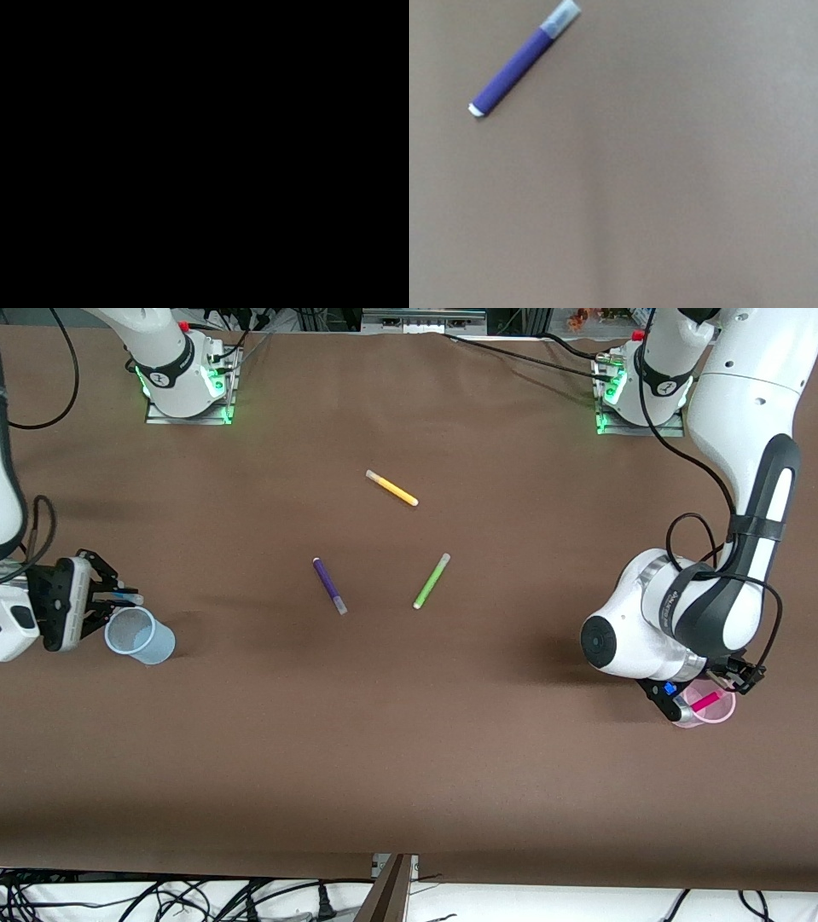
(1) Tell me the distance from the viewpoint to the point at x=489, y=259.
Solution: 43.4 centimetres
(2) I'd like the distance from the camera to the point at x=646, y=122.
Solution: 41.5 centimetres
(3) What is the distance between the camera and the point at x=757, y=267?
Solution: 35.2 centimetres
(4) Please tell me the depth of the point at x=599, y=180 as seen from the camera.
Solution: 41.6 centimetres
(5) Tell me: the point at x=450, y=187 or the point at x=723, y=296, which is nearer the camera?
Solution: the point at x=723, y=296
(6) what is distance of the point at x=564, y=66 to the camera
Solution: 46.1 centimetres
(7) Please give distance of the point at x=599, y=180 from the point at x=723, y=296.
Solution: 13.4 centimetres
